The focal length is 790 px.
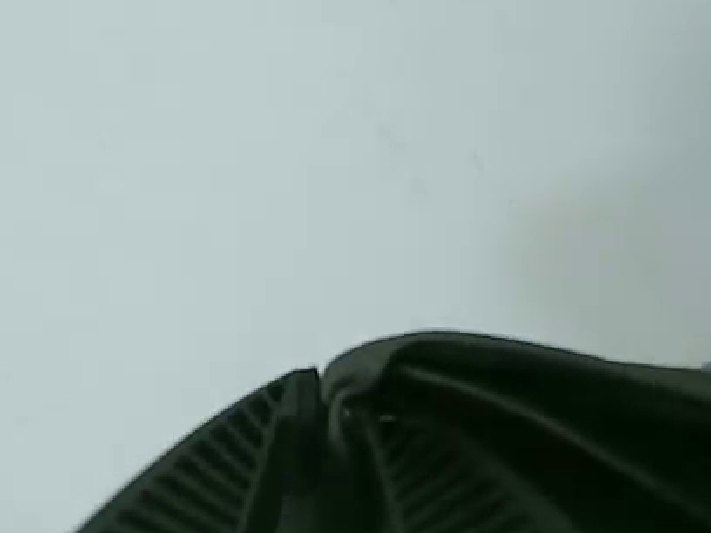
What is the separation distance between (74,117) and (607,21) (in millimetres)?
219

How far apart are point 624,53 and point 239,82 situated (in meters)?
0.153

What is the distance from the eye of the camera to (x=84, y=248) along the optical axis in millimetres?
338

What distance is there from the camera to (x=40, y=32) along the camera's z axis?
32.9 cm

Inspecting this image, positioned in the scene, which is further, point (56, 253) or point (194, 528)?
point (56, 253)

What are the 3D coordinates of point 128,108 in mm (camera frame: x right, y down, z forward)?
(-94, -66, 329)

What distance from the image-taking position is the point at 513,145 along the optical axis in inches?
12.52

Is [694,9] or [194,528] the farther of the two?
[694,9]

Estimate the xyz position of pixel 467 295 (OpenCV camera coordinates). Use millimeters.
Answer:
(45, 12, 319)

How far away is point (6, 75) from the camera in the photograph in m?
0.334

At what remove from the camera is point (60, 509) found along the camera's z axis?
0.362 meters

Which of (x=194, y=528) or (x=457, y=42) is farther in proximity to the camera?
(x=457, y=42)

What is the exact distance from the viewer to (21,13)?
32.8 cm

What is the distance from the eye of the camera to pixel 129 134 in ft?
1.076

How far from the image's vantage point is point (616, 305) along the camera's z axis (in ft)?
0.941

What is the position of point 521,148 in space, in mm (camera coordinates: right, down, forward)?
(67, -47, 318)

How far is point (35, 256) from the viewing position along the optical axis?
0.343 m

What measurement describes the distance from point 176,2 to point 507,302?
180 millimetres

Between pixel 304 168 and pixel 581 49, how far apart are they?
11.9 centimetres

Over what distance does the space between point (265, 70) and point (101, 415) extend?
0.167 meters

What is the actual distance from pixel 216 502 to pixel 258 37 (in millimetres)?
253
